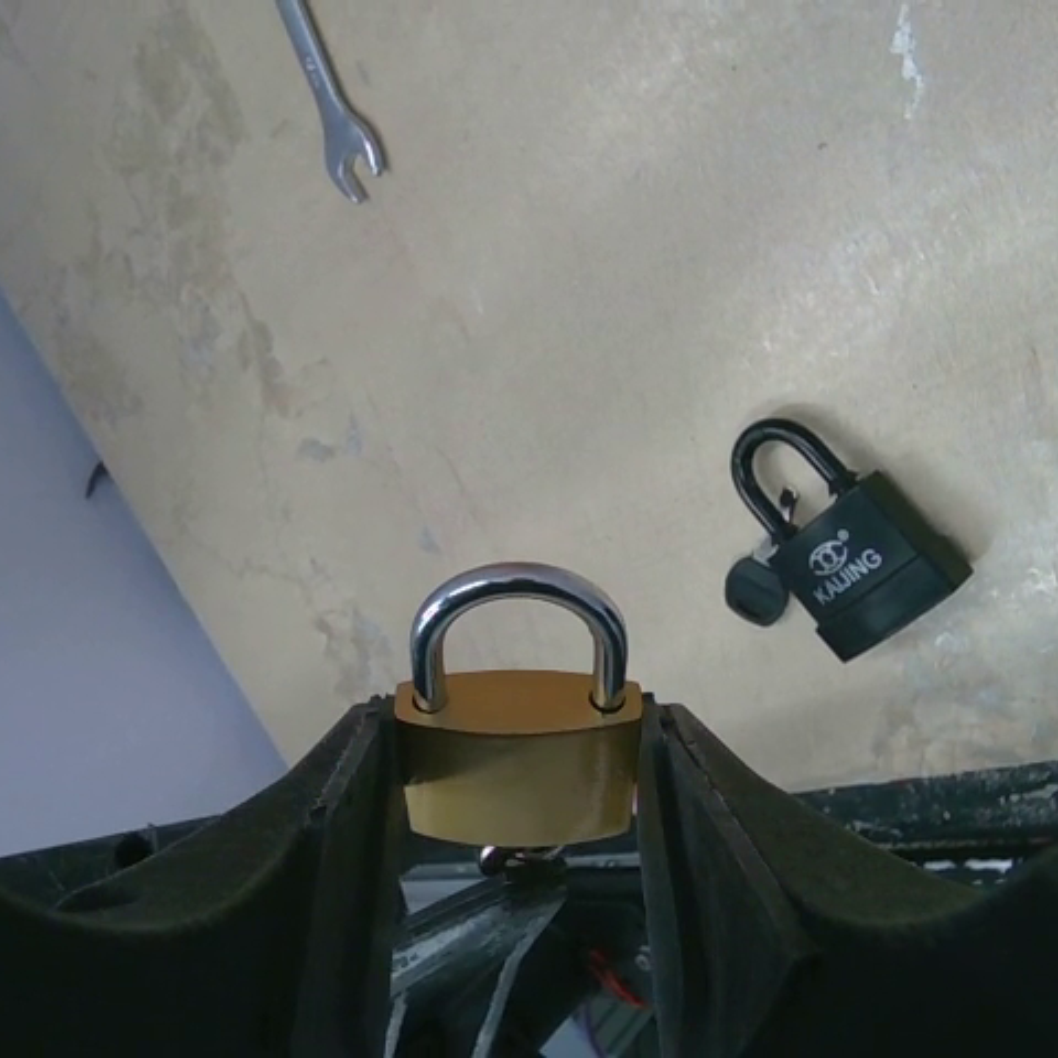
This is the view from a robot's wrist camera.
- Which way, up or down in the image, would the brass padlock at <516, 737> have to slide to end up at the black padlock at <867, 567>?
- up
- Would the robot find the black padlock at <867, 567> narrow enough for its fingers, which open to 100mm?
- yes
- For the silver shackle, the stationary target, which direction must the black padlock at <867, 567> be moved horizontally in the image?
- left
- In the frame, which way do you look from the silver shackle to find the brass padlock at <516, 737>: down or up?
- down
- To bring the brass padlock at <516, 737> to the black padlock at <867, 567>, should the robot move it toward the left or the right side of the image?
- right
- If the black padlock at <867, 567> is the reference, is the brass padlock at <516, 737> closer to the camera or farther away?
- closer
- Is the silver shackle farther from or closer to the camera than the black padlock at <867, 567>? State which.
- closer
